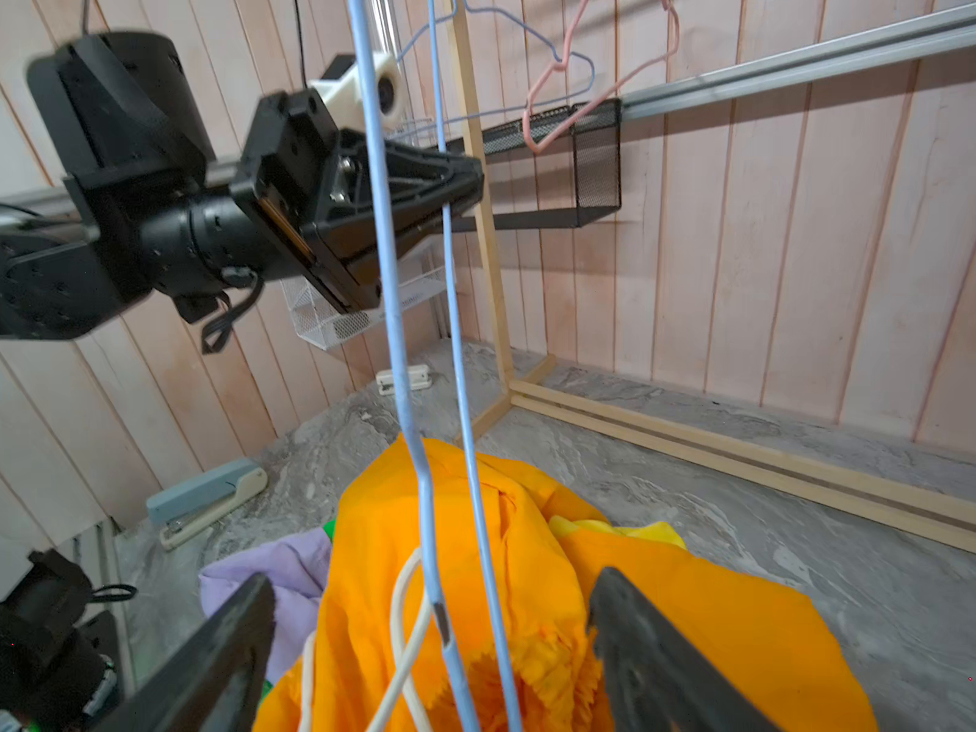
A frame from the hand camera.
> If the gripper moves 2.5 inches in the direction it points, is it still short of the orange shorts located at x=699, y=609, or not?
yes
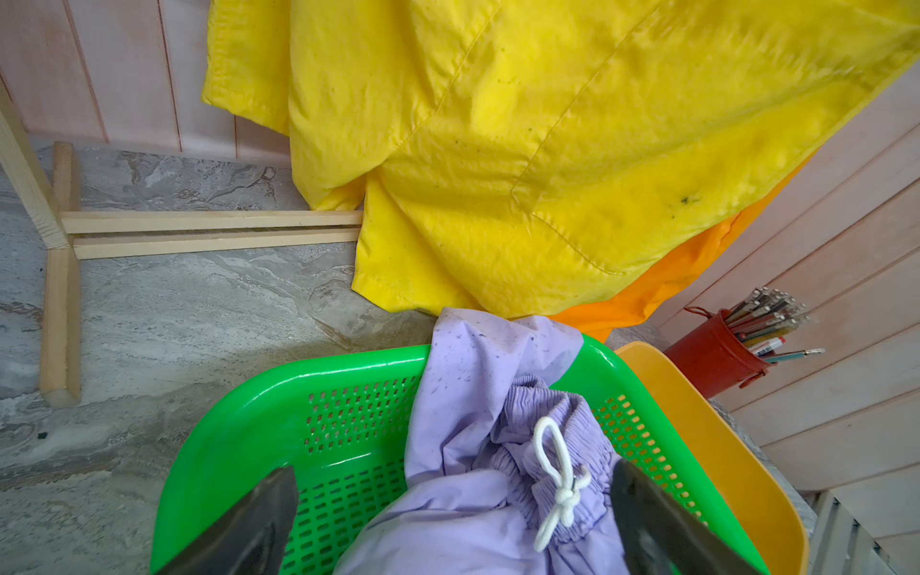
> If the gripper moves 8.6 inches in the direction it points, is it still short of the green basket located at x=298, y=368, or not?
no
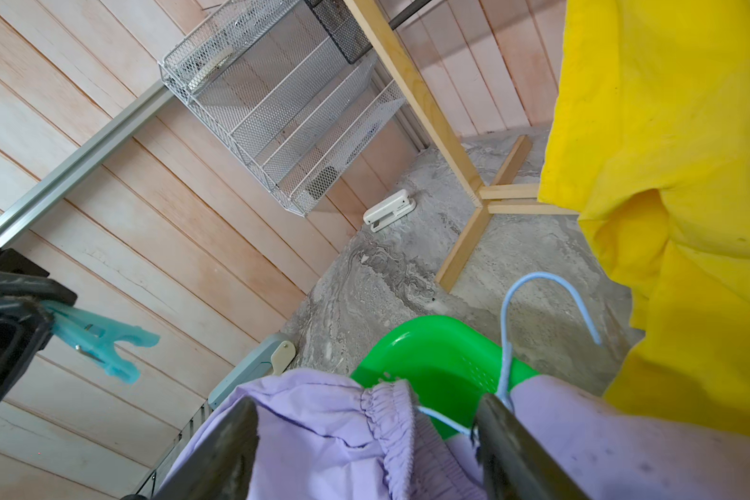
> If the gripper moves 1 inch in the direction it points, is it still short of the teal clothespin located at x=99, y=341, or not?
yes
